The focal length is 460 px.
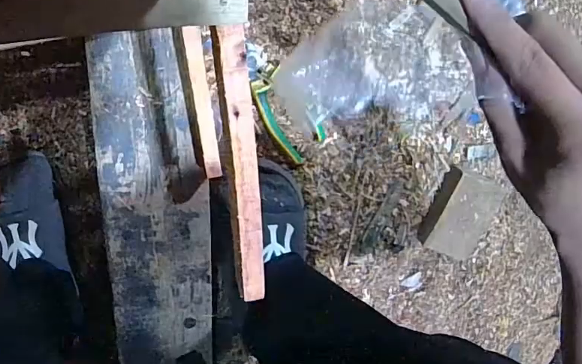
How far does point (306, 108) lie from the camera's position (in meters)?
0.541

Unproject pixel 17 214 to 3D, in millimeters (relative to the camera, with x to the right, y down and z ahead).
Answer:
(-297, 43, 444)

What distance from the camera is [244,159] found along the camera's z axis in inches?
9.73

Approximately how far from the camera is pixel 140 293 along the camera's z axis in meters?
0.488

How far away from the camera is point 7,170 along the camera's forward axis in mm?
457

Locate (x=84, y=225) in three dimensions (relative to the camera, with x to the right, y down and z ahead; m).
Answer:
(-0.243, 0.056, 0.511)

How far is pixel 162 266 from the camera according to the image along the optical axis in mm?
488

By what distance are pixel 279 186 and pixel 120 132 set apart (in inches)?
7.90

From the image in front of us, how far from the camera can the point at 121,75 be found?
0.412 m

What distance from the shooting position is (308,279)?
475 mm

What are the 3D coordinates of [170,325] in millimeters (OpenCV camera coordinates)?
(-133, 170, 514)

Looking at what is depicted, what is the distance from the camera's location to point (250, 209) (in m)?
0.262

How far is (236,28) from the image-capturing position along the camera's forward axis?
21.4 cm
